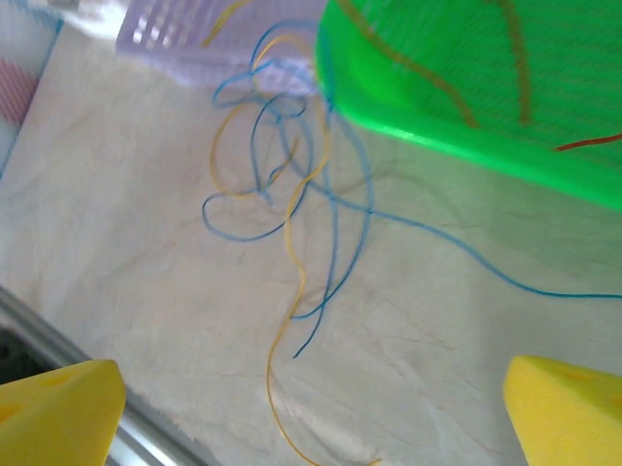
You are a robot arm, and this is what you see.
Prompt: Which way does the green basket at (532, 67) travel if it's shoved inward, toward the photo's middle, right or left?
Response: left

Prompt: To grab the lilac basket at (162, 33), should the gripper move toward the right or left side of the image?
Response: left

